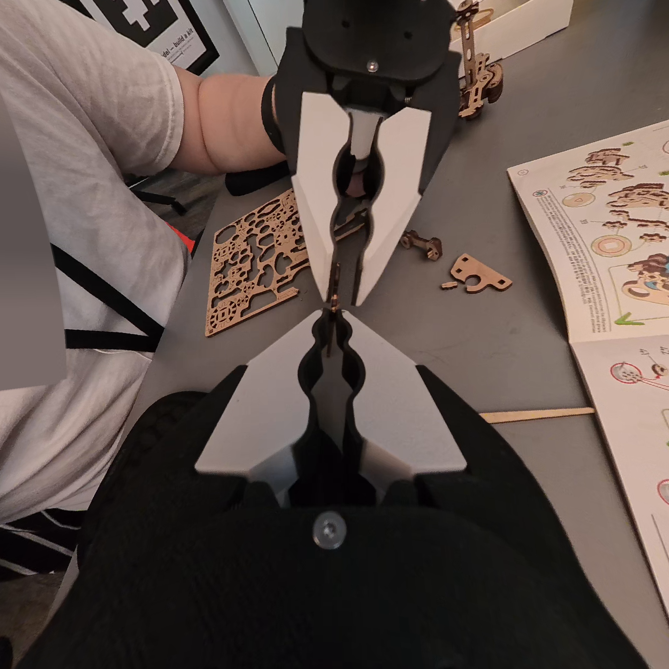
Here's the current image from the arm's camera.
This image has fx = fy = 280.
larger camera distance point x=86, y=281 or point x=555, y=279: point x=86, y=281
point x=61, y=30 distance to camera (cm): 24.1
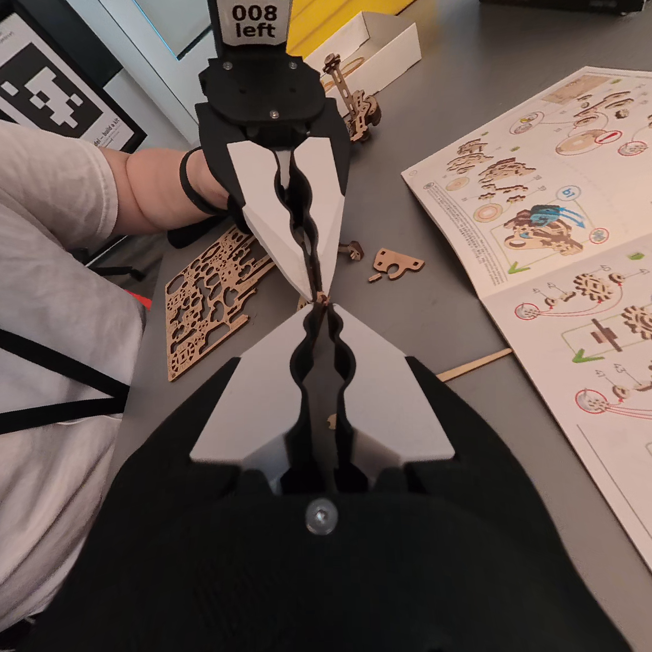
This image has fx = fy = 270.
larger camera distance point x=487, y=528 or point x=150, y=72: point x=150, y=72
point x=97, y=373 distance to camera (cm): 26.9
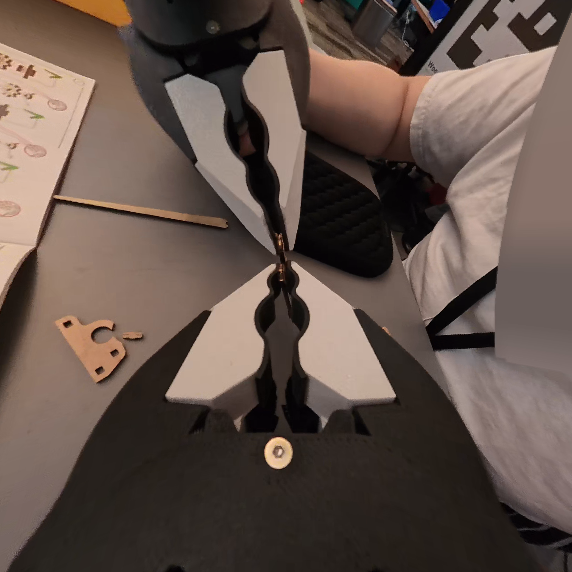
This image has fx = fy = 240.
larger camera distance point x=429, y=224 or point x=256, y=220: point x=429, y=224
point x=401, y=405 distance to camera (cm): 6.3
